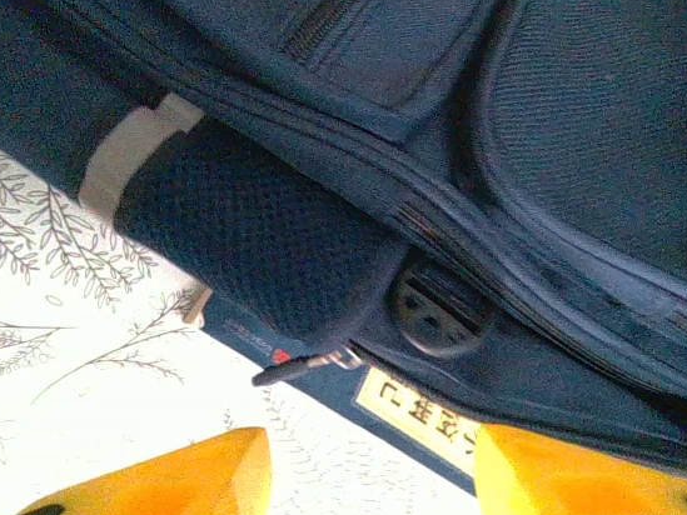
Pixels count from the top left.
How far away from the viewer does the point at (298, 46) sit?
127 mm.

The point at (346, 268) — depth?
130 mm.

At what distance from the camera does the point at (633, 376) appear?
152 mm.

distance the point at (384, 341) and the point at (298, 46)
84 mm.

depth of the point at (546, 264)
144 mm.

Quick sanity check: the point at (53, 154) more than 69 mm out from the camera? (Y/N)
Y.

